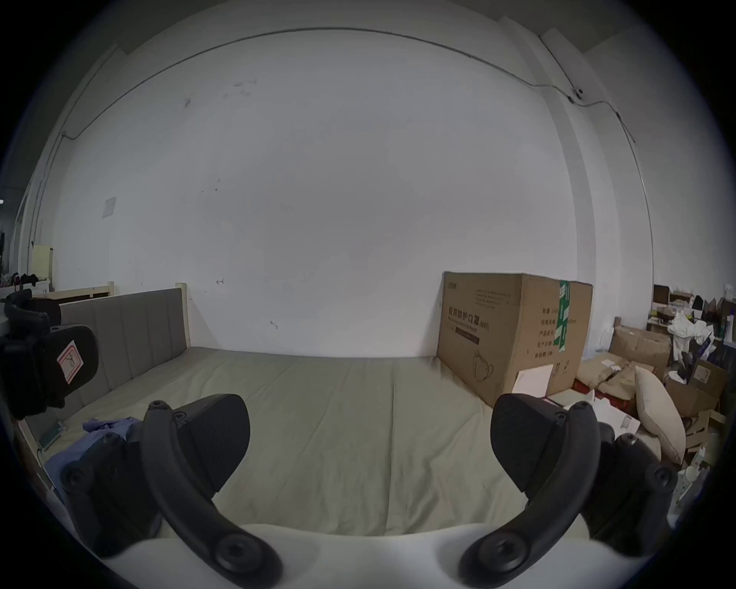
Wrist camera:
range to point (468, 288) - 91.3cm
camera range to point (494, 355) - 69.2cm
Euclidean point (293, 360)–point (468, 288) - 90.8cm
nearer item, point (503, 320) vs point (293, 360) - point (503, 320)
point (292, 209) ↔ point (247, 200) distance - 27.7cm
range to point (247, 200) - 100.0cm
